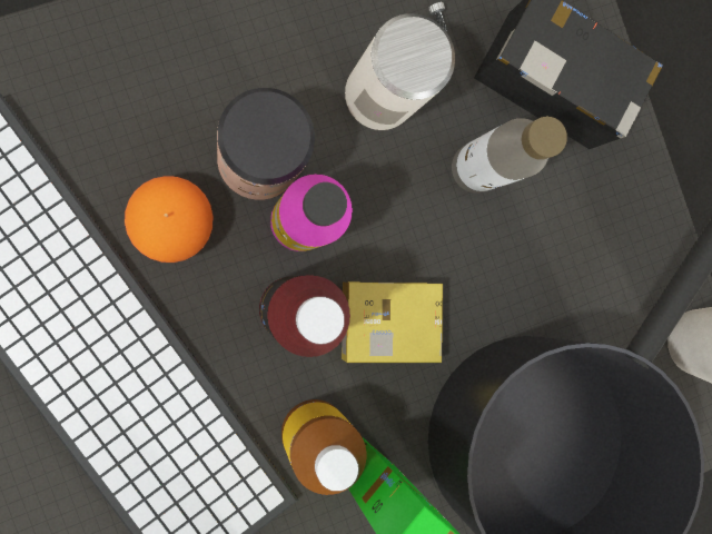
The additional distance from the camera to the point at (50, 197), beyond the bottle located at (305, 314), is 13 centimeters.
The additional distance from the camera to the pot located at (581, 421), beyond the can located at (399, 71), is 15 centimeters.
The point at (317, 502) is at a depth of 65 centimeters.
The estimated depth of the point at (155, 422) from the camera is 61 centimeters.
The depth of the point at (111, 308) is 60 centimeters.
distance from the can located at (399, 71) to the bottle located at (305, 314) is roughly 21 centimeters
